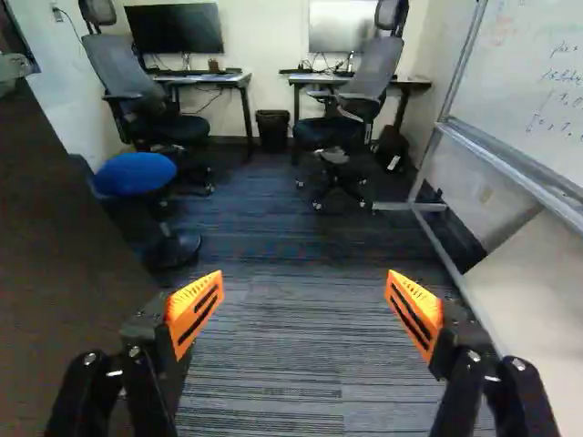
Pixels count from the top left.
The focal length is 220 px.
How far does the blue stool at pixel (137, 174) sit from the door at pixel (63, 247)?
64.3 cm
Does the gap between the lens and the blue stool at pixel (137, 174) exceed 50 cm? Reply YES or NO.
YES
For this image, determine the depth of the bin at pixel (271, 129).
239.8 cm
